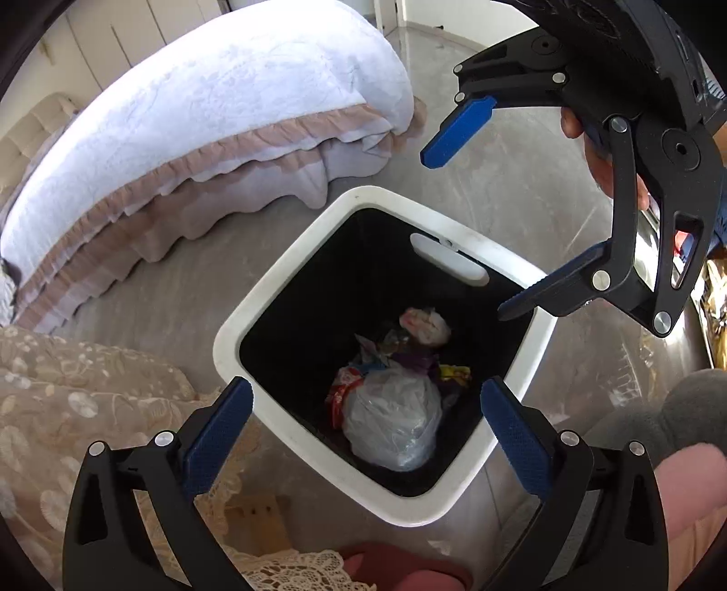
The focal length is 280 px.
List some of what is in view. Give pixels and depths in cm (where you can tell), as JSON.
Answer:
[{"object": "white bin", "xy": [291, 273], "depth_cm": 21.4}, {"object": "clear plastic bag", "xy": [392, 420]}]

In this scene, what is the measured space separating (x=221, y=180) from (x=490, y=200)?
604 mm

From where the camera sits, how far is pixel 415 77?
965 mm

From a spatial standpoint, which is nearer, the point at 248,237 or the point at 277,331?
the point at 277,331

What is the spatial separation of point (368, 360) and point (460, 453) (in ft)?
0.887

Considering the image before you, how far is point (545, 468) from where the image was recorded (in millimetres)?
56

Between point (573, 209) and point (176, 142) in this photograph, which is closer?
point (176, 142)

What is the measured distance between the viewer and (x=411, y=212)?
0.719 ft

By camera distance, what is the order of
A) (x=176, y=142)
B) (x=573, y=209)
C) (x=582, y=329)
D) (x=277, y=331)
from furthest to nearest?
(x=573, y=209), (x=582, y=329), (x=176, y=142), (x=277, y=331)

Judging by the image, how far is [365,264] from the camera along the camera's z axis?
0.308 m

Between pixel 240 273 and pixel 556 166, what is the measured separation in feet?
3.023

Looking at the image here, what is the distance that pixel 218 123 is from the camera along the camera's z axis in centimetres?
35.7

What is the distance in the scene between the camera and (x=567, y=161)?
62.8 cm

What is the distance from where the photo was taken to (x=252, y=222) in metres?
0.636

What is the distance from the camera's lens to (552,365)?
1.366 ft

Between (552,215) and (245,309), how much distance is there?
68.6cm

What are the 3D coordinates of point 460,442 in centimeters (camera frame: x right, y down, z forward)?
(6.1, 8.8, 15.8)

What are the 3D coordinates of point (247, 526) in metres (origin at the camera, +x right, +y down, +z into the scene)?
(-0.172, 0.326, 0.290)
